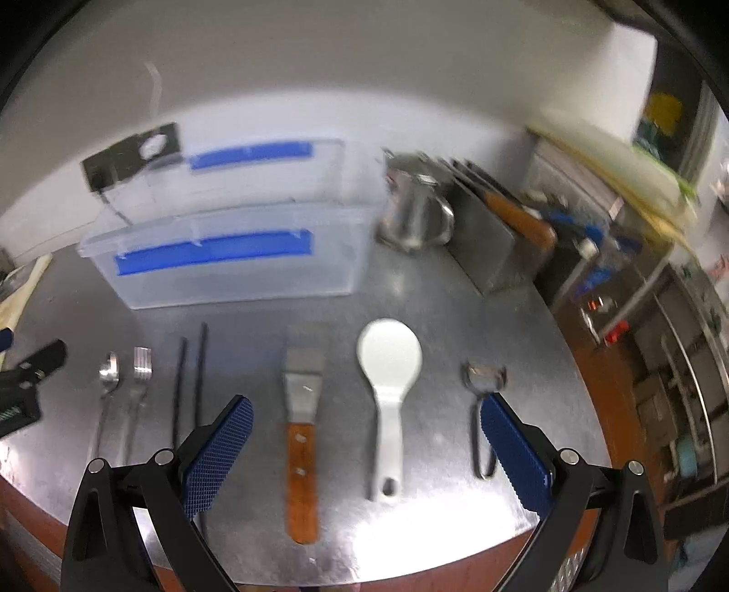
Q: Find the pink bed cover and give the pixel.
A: I don't see any pink bed cover in this image.
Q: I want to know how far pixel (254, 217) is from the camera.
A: Estimated at 24.7 cm.
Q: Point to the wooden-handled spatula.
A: (301, 437)
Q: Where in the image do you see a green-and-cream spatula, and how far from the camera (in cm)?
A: This image doesn't seem to have a green-and-cream spatula in it.
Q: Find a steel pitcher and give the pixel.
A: (417, 210)
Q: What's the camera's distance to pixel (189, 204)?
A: It's 48.8 cm away.
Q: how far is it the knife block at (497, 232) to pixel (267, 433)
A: About 36.8 cm.
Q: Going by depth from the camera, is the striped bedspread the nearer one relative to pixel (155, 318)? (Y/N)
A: I can't answer that: there isn't a striped bedspread in the photo.
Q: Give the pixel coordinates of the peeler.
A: (484, 387)
